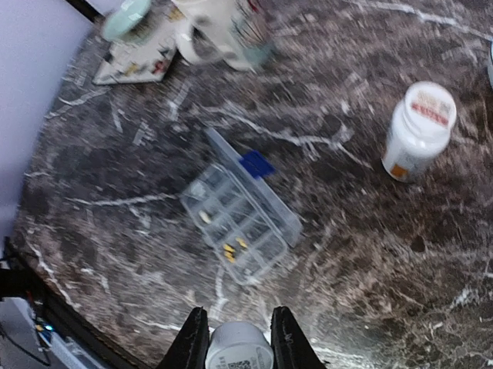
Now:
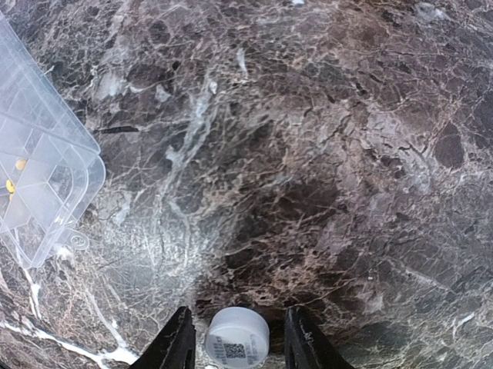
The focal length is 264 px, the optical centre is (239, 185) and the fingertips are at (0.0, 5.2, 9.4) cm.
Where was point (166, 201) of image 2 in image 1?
[312, 261]
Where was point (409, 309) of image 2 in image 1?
[403, 313]
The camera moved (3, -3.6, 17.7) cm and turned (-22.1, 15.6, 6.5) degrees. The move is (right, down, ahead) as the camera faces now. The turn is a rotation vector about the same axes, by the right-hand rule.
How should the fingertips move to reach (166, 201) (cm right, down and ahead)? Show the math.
Same point in image 1: (312, 261)
Lens distortion: too large to triangulate
Depth ≈ 9.4 cm
Right of the camera = (x - centre x) × depth / focal length = (166 - 239) × 9.4 / 264 = -2.6 cm
Down from the camera = (y - centre y) × depth / focal length = (201 - 185) × 9.4 / 264 = 0.6 cm
From the fingertips = (right, down, depth) - fingertips = (-2.6, 0.6, 9.4) - (0.0, 5.2, 9.4) = (-2.6, -4.6, 0.0) cm
Is that point where the fingertips would close? no
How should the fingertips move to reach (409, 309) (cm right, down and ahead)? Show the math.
Same point in image 1: (403, 313)
Lens distortion: too large to triangulate
Depth ≈ 8.9 cm
Right of the camera ≈ 7.3 cm
Down from the camera ≈ 5.4 cm
From the fingertips = (right, down, depth) - fingertips = (7.3, 5.4, 8.9) - (0.0, 5.2, 9.4) = (7.3, 0.2, -0.5) cm
Is that point where the fingertips would close? no
